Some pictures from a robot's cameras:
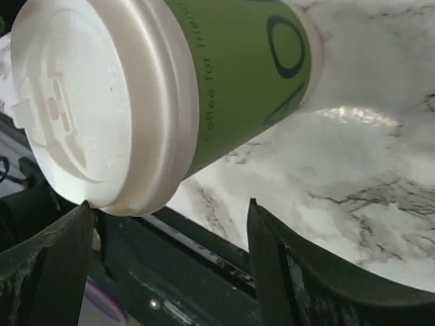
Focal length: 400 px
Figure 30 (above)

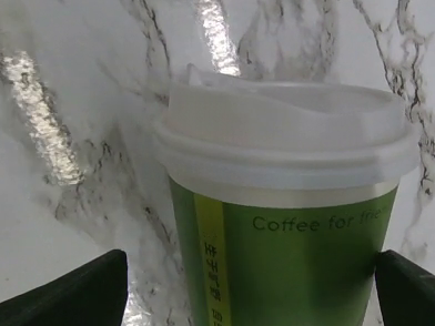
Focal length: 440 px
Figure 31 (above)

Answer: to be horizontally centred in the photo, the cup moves left.
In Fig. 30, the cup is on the left.
